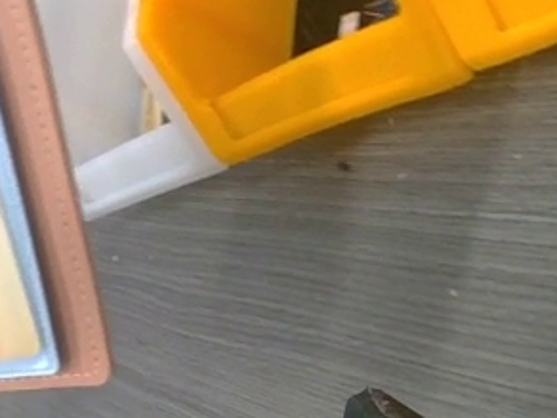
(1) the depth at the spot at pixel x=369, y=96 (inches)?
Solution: 11.8in
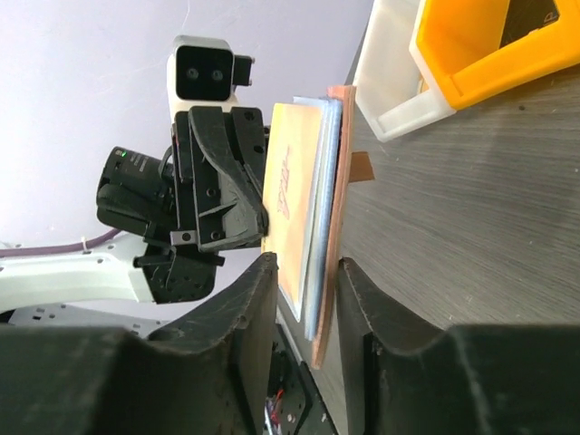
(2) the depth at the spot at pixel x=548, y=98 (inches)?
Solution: 10.6in
